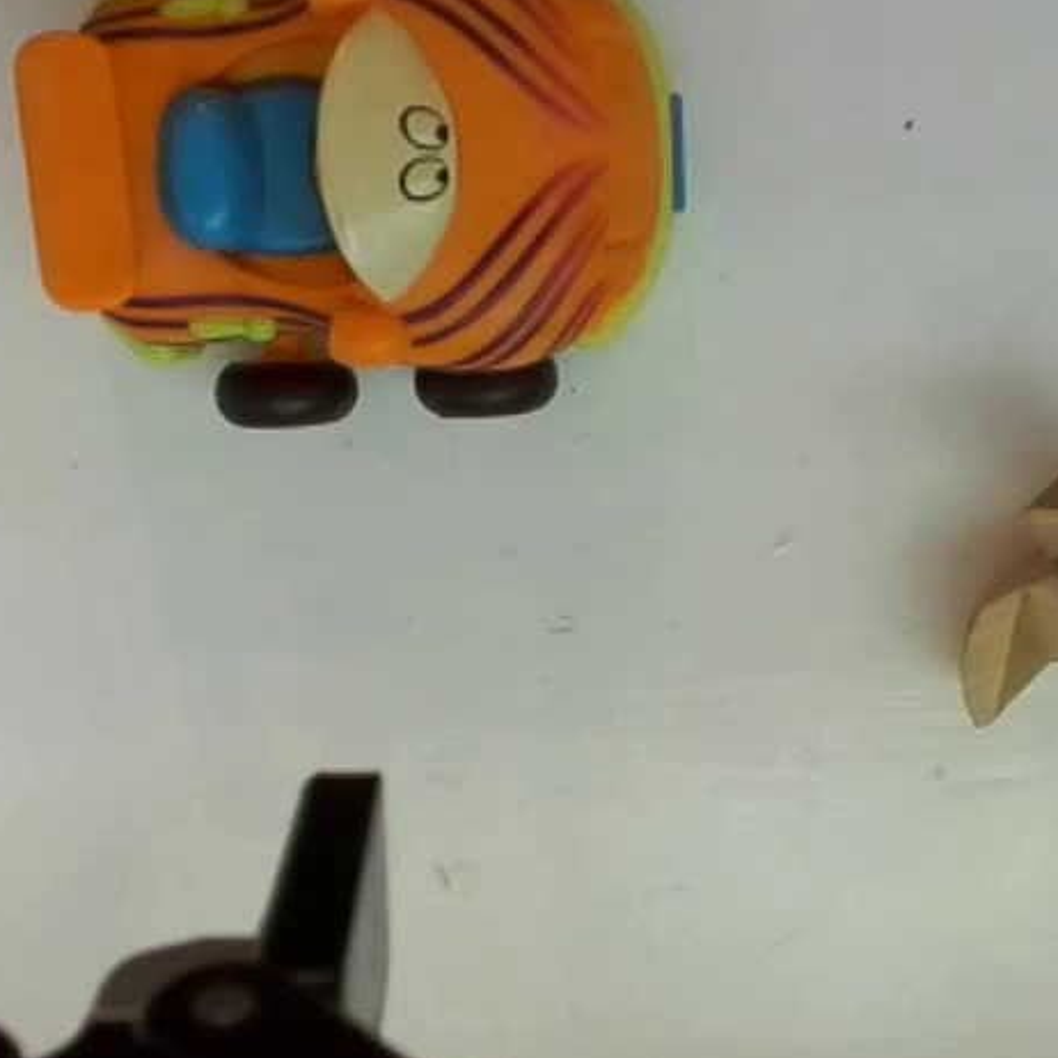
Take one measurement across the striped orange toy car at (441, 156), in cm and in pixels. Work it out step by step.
Actual size ≈ 12.9 cm
Edges: (31, 193), (679, 135)
Size in the image = √((679 − 31)² + (193 − 135)²) = 651 px
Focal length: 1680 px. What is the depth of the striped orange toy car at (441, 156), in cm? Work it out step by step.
Depth = focal length × actual size ÷ size in the image = 1680 × 12.9 ÷ 651 = 33.3 cm
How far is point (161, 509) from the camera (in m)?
0.39
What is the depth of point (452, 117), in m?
0.31
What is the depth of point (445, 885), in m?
0.40
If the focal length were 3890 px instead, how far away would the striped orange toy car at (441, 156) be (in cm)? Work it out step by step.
Depth = focal length × actual size ÷ size in the image = 3890 × 12.9 ÷ 651 = 77.1 cm
